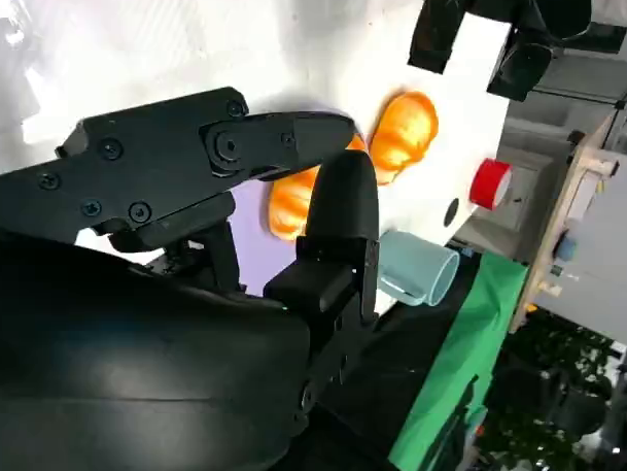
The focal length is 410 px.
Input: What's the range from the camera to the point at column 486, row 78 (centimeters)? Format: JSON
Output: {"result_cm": 62.4}
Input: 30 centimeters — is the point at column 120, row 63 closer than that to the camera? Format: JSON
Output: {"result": true}
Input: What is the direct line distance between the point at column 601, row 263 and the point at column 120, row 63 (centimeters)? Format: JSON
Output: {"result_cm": 242.7}
